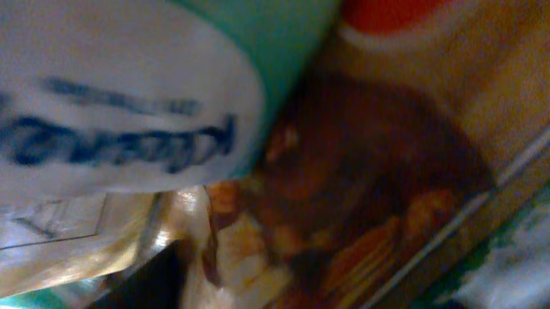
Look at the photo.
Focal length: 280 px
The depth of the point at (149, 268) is 72 millimeters.
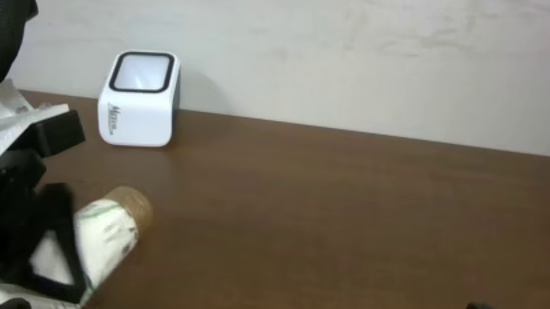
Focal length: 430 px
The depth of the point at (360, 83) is 602 millimeters.
